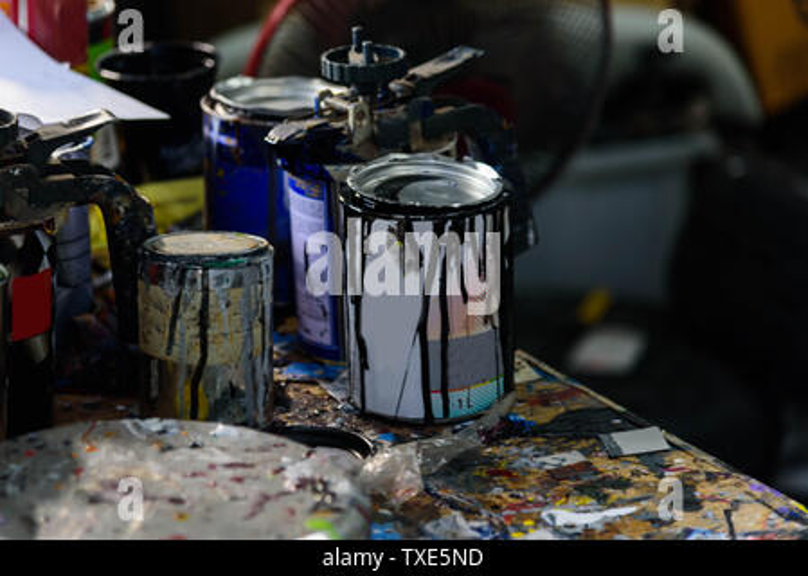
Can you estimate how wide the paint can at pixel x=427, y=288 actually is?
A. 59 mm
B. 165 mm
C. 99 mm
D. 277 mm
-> C
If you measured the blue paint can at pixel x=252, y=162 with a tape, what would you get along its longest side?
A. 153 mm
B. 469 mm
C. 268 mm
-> A
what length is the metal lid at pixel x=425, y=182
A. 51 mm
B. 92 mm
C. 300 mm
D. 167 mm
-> B
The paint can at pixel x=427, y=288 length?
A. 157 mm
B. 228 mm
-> A
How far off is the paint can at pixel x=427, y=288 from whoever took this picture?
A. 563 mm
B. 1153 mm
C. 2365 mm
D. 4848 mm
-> B
